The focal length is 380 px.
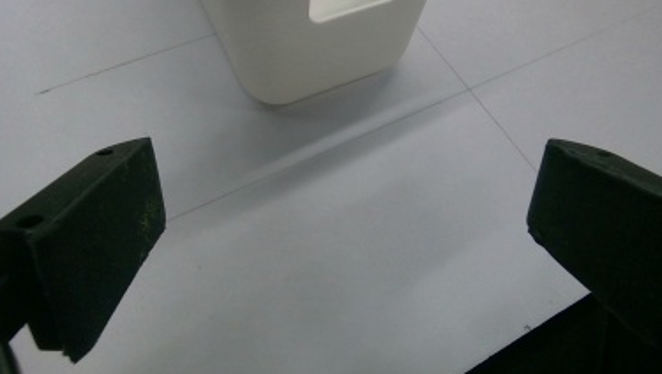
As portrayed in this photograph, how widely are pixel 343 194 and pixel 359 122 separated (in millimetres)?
40

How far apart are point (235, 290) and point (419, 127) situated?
0.115m

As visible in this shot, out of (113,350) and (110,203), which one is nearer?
(110,203)

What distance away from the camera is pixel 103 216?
69mm

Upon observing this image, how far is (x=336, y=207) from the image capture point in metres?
0.170

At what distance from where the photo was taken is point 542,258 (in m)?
0.167

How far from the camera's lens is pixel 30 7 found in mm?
207

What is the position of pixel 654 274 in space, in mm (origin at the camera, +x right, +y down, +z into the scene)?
(54, 15, 66)

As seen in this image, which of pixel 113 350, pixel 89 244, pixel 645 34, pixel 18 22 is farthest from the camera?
pixel 645 34

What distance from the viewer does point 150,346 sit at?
5.54 inches

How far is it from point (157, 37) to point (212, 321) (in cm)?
15.3

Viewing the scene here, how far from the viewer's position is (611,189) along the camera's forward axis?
73 mm

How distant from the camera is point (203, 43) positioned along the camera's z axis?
0.673 feet

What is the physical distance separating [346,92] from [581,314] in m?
0.144

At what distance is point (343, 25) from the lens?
5.95 inches

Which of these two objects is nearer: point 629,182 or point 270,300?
point 629,182

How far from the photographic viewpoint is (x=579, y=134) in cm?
19.7

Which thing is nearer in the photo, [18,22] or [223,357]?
[223,357]

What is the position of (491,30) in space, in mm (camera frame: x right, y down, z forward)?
(93, -91, 224)

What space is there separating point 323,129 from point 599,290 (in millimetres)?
133

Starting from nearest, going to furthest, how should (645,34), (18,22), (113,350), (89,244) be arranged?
(89,244)
(113,350)
(18,22)
(645,34)

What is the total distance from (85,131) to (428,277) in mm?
170

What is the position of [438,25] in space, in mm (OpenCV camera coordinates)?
(62, -94, 223)
